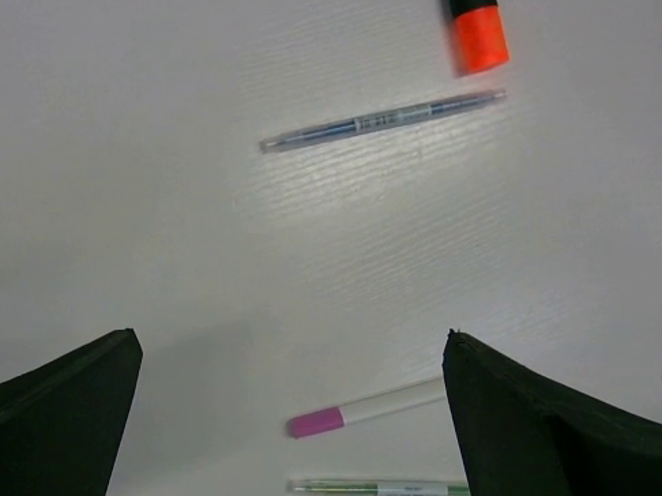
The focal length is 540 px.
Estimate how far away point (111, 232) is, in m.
0.289
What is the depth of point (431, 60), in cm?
32.0
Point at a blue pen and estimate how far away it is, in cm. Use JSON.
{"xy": [418, 113], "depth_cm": 32.1}
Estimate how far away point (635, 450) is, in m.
0.065
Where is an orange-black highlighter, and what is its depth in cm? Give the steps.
Pixel: (478, 36)
Opposite edges: (450, 13), (496, 2)
Span in pixels = sqrt((496 - 450)^2 + (13 - 2)^2) = 47 px
Physical span: about 2.7 cm
Depth = focal length * physical span / span in pixels = 540 * 2.7 / 47 = 31.0 cm
